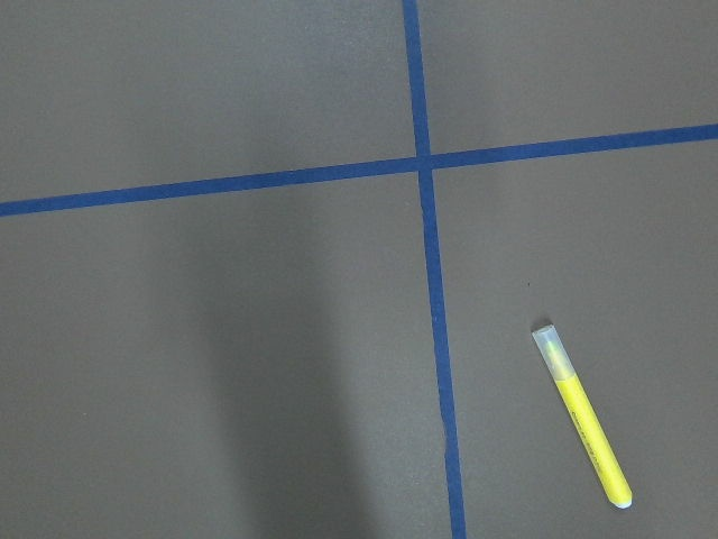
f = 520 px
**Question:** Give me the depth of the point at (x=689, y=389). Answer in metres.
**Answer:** About 0.359 metres.

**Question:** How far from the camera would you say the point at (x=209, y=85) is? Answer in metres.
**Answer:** About 0.369 metres.

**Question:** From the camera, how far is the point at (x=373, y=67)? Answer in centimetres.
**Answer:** About 36.2 centimetres.

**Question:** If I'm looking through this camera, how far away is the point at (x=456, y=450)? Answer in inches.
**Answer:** About 14.5 inches.

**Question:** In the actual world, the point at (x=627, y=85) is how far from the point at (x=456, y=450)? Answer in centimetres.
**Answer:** About 28.0 centimetres.

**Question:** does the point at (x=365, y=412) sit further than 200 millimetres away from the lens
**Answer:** Yes.

